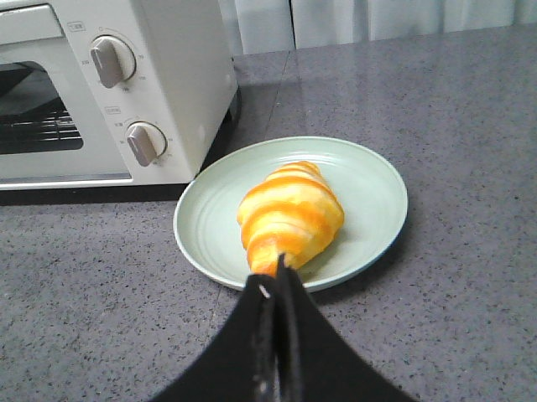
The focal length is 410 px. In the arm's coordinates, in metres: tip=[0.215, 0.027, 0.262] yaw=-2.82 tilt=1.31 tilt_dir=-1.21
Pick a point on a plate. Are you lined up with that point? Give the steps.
Plate: pixel (367, 186)
Where the gripper would land, going straight down: below the picture
Gap right in the picture ≈ 0.064 m
Gap up in the picture ≈ 0.230 m
Picture right, in the arm's axes = (cos(yaw), sin(yaw)) = (cos(-2.82), sin(-2.82)) = (-0.949, -0.316)
Picture up, in the arm's axes = (-sin(yaw), cos(yaw)) = (0.316, -0.949)
Move = gap right × picture right + gap up × picture up = 0.064 × (-0.949, -0.316) + 0.230 × (0.316, -0.949) = (0.012, -0.238) m
Target = tip + move = (0.215, 0.027) + (0.012, -0.238) = (0.227, -0.211) m
Length of the move = √(0.012² + (-0.238)²) = 0.238 m
Lined up (within 0.02 m)? 0.238 ≥ 0.02, so no
